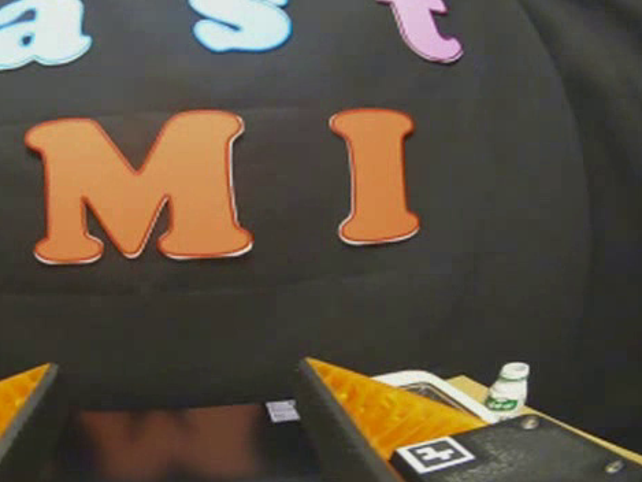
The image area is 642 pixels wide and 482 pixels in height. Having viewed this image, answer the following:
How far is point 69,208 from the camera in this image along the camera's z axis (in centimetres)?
72.7

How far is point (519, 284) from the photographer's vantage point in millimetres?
1031

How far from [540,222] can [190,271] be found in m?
0.843

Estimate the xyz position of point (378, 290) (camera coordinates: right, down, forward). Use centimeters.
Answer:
(12.2, 11.6, 92.0)

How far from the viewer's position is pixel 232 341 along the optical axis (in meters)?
0.838

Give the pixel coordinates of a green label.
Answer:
(507, 388)

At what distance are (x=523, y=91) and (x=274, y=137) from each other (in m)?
0.690

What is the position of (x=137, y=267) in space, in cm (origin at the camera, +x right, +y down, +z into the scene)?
(-33.5, 6.0, 77.6)

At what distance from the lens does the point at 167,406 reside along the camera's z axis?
811 mm

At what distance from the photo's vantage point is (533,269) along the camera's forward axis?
40.94 inches

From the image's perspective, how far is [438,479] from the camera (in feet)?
0.264

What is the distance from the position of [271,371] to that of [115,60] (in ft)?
2.549

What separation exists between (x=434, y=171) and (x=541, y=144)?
0.360 m

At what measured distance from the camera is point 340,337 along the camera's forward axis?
35.52 inches

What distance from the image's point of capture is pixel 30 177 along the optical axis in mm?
705
